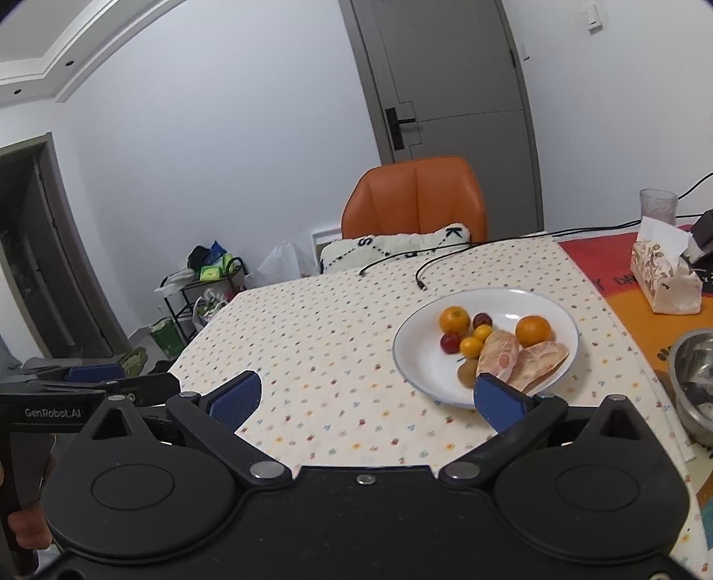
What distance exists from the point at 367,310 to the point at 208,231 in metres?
1.88

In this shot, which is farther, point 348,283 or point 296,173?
point 296,173

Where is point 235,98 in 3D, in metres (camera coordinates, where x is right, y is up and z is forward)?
(-0.777, 1.162, 1.616)

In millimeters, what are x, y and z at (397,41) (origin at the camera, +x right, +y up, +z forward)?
(162, 1355, 1397)

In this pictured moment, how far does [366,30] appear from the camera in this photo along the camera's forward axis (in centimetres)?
137.5

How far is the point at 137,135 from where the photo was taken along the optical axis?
1727 millimetres

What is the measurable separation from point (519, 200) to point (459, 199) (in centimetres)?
105.7

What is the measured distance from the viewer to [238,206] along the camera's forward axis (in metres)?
1.93

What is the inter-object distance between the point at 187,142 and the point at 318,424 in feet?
6.92

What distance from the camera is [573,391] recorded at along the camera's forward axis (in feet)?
0.92

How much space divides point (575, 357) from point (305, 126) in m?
1.82

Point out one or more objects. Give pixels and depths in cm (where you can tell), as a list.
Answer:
- steel bowl [695,379]
- tissue box [664,280]
- kiwi [468,372]: 31.7 cm
- white plate [553,312]: 34.8 cm
- glass [657,205]

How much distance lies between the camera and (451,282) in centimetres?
55.4

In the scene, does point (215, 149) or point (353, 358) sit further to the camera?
point (215, 149)

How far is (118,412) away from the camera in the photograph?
0.221 ft

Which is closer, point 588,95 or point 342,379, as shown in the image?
point 342,379

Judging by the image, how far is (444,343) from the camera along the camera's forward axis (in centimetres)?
38.0

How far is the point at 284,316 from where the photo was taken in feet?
1.92
